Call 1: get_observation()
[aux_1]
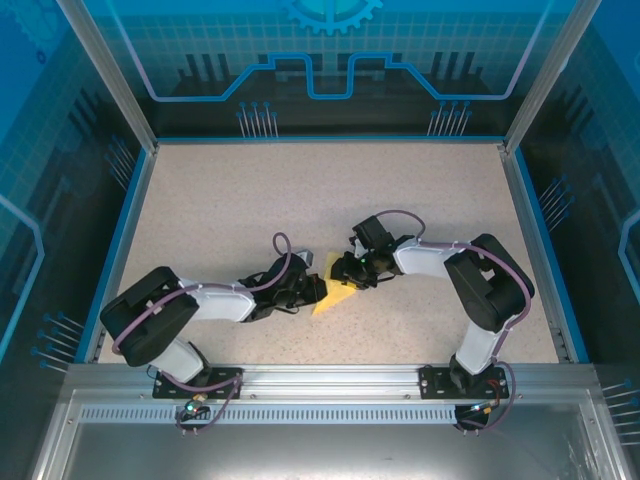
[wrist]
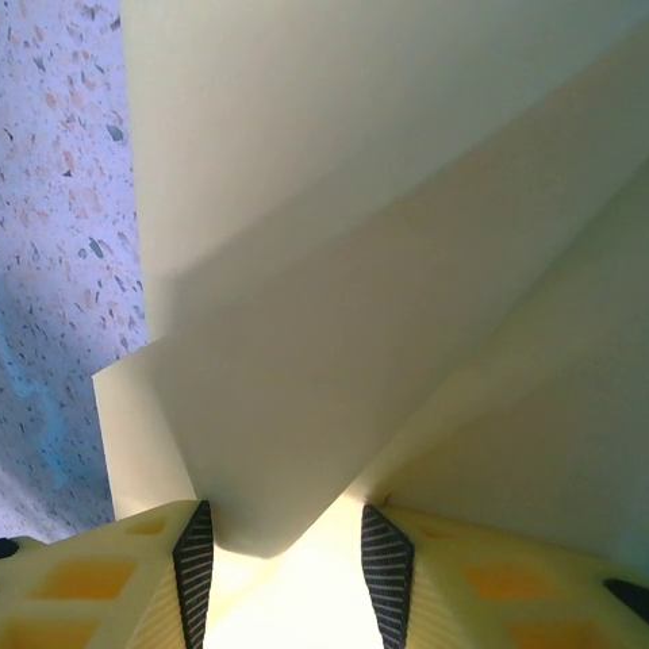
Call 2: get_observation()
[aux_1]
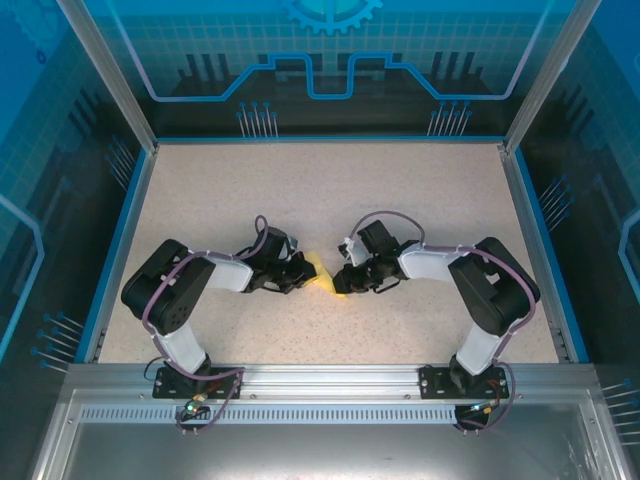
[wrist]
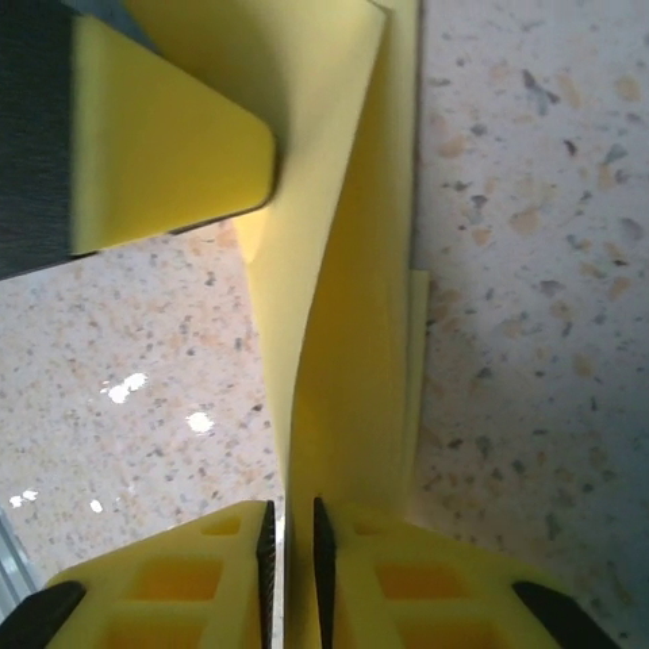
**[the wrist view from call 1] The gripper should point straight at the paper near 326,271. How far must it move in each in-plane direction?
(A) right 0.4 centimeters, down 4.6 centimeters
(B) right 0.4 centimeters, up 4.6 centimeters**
B

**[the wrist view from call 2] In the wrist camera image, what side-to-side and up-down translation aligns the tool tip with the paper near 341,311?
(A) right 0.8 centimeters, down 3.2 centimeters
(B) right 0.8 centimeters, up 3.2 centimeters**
B

